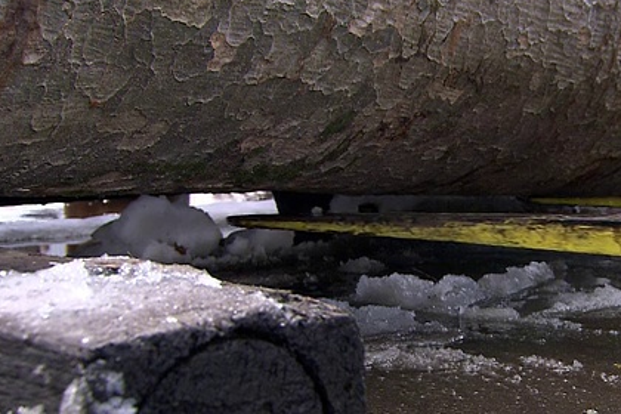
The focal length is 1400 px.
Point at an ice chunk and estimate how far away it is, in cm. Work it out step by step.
Location: (157, 232)
Opposite edges: (76, 250), (219, 229)
Apparent span = √((219 - 76)² + (250 - 229)²) = 145 px
Physical span ≈ 22.7 cm
Distance = focal length × physical span / apparent span = 1400 × 22.7 / 145 = 219.2 cm
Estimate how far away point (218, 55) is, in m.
1.419
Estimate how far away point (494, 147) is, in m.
1.764
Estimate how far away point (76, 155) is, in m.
1.424
